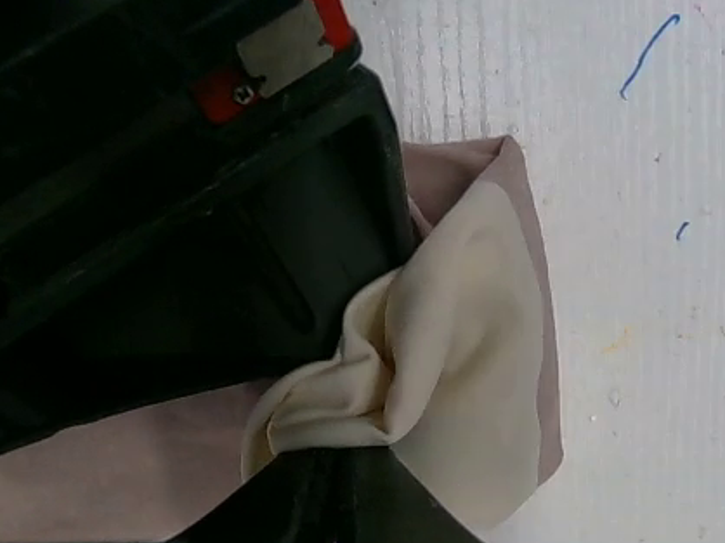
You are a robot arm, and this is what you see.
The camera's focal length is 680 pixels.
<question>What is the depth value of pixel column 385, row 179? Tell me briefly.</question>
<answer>I'd estimate 9.9 cm.</answer>
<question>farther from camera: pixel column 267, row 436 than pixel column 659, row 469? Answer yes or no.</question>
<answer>no</answer>
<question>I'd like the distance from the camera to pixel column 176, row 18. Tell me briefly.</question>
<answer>Depth: 6.2 cm.</answer>
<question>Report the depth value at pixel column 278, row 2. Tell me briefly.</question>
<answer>Roughly 6.7 cm.</answer>
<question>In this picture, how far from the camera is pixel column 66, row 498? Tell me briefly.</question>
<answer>Estimated at 15.5 cm.</answer>
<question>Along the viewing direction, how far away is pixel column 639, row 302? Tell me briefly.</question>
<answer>Maybe 17.1 cm.</answer>
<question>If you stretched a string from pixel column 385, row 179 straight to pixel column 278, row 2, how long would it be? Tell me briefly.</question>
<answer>They're about 3.6 cm apart.</answer>
